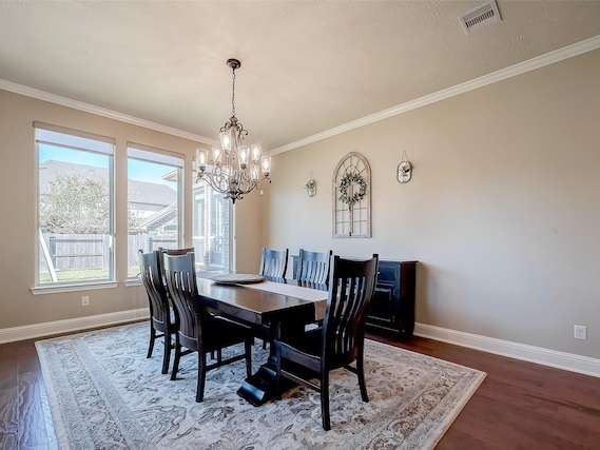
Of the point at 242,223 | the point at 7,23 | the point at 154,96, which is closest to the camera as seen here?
the point at 7,23

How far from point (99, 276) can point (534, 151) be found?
507 cm

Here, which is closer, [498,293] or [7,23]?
[7,23]

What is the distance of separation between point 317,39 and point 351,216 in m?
2.31

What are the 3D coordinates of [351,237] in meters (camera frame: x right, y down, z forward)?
(0.73, 0.18, 4.19)

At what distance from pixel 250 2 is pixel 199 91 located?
1.47m

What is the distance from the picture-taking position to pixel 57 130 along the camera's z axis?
3560 mm

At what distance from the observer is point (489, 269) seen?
118 inches

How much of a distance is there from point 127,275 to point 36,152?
1.76m

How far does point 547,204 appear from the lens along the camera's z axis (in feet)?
8.75

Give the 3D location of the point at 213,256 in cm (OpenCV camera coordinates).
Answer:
(-149, 55, 522)

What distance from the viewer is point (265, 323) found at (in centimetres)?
174

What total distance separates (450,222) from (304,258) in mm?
1660

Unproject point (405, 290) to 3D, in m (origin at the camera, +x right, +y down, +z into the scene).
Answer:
(1.17, 0.72, 3.30)

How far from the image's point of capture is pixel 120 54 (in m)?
2.69

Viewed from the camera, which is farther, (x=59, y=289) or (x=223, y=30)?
(x=59, y=289)

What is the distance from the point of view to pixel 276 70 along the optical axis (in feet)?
9.58

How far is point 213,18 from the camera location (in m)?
2.24

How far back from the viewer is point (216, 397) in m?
2.10

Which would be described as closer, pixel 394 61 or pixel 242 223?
pixel 394 61

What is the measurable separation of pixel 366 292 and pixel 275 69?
2276 mm

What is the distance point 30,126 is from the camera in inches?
134

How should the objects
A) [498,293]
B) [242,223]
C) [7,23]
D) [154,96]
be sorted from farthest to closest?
[242,223]
[154,96]
[498,293]
[7,23]
